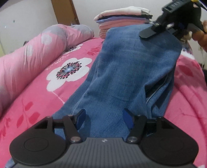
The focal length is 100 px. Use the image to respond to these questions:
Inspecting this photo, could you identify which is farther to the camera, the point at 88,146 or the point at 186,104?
the point at 186,104

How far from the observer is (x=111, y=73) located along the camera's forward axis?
160 millimetres

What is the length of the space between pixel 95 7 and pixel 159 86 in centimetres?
179.8

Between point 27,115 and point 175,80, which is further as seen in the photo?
point 27,115

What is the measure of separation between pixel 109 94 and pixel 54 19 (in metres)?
2.790

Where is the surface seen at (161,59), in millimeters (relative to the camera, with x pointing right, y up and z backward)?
(89, 46, -126)

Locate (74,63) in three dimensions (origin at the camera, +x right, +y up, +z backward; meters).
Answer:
(-0.145, 0.120, -0.438)

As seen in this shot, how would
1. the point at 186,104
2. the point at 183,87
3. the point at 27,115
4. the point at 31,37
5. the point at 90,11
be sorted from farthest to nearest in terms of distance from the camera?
the point at 31,37 > the point at 90,11 > the point at 27,115 > the point at 183,87 > the point at 186,104

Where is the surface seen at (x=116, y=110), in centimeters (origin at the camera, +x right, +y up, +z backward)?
(1.9, -3.3, -14.4)

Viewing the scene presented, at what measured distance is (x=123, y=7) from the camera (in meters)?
1.033

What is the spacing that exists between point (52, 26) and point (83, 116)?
827 mm

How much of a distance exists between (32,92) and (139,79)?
1.388 ft

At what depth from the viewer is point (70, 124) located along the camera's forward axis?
0.266ft

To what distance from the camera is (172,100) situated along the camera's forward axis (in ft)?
0.486

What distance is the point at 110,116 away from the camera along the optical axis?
140mm

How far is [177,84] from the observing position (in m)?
0.163

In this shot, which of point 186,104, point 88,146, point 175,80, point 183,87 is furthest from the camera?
point 175,80

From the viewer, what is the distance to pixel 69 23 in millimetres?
1711

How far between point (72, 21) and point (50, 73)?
6.120ft

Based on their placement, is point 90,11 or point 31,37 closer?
point 90,11

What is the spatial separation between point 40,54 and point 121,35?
51.2 centimetres

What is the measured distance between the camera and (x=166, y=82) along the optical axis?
13.0 centimetres

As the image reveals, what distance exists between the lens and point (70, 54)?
1.925ft
